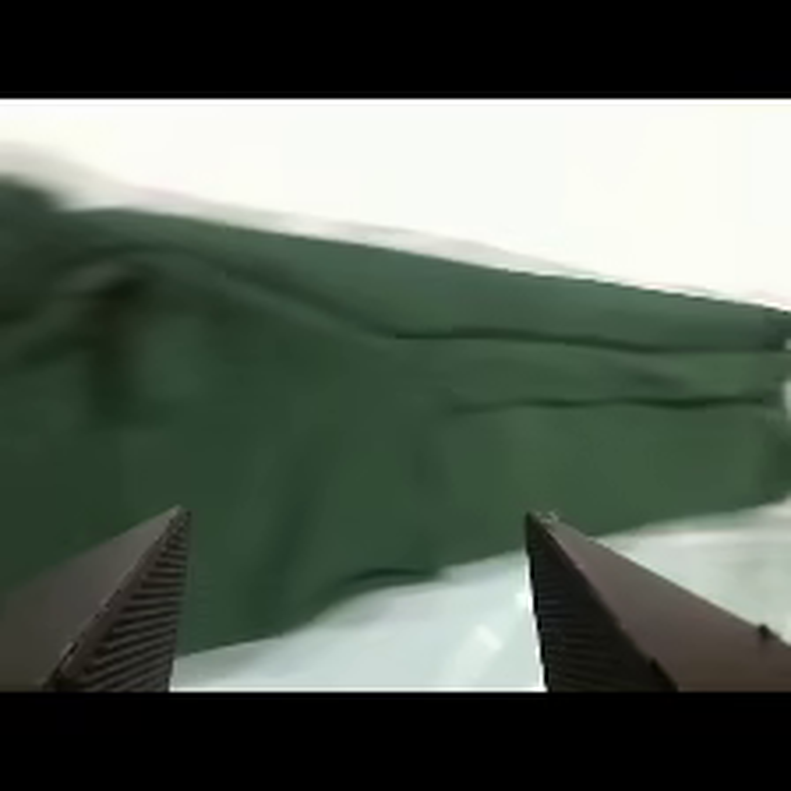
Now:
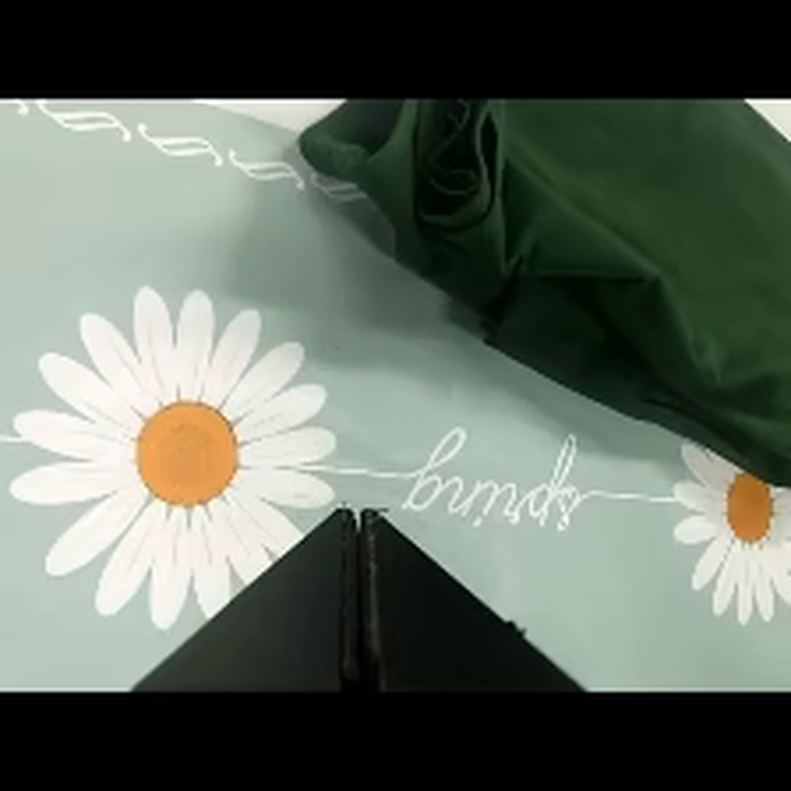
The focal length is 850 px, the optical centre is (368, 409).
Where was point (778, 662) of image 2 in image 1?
out of view
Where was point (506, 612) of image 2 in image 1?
out of view
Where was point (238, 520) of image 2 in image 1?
out of view
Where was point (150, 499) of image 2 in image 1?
out of view
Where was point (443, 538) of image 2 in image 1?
out of view
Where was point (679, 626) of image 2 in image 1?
out of view
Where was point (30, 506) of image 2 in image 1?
out of view
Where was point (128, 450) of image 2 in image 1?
out of view
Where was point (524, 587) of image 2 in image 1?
out of view
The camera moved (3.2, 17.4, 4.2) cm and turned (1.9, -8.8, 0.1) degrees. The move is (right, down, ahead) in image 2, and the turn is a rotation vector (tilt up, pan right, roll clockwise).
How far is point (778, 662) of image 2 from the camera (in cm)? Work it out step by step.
Match in image 1: out of view, so can't triangulate
Depth by eye ≈ 45.2 cm
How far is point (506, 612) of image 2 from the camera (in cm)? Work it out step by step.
Match in image 1: out of view, so can't triangulate
Depth by eye ≈ 36.8 cm
